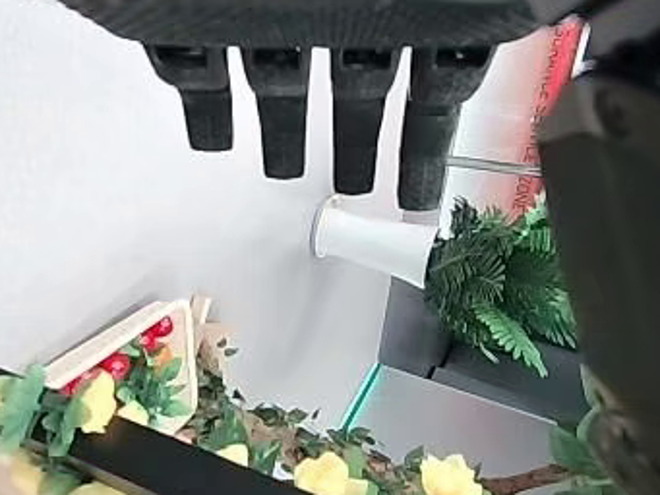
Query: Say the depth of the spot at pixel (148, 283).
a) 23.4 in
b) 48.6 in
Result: b
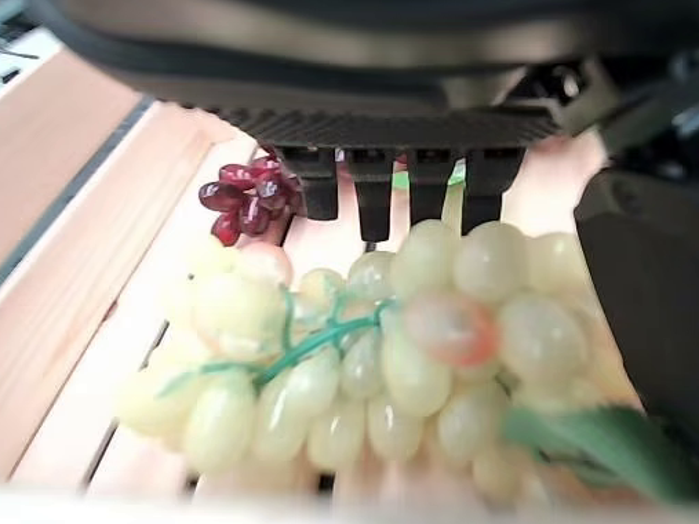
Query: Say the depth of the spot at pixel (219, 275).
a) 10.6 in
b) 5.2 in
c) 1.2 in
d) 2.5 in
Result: b
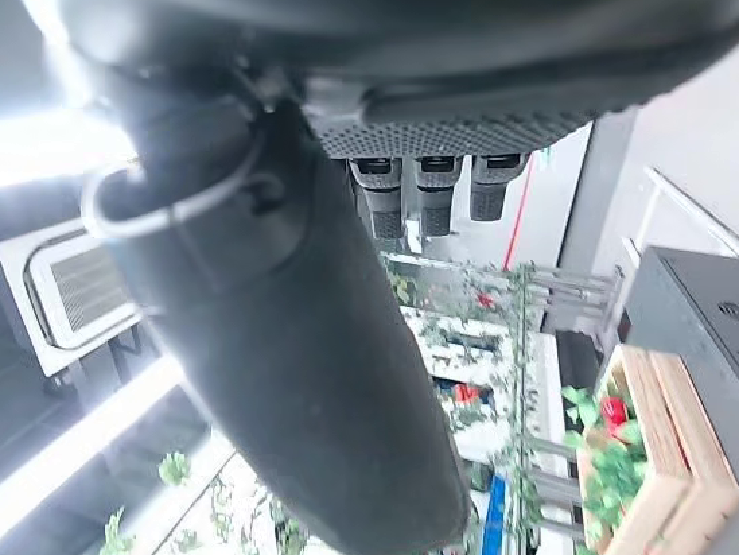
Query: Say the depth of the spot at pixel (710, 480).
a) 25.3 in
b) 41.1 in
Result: a
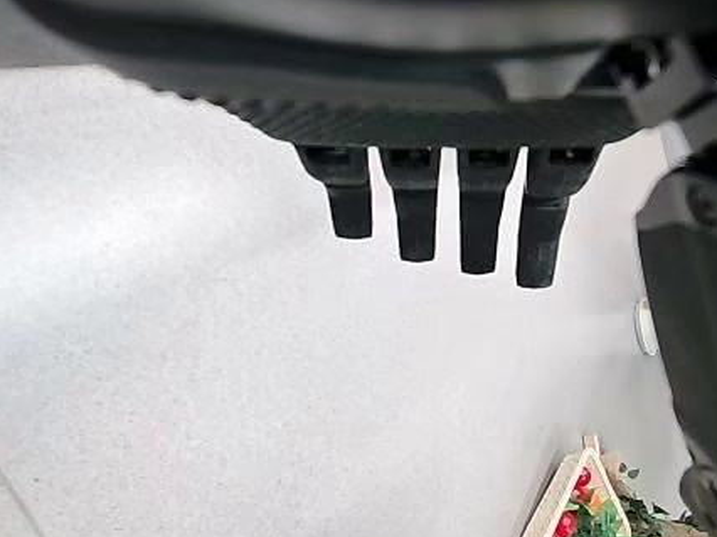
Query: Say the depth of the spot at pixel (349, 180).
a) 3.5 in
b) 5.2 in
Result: b
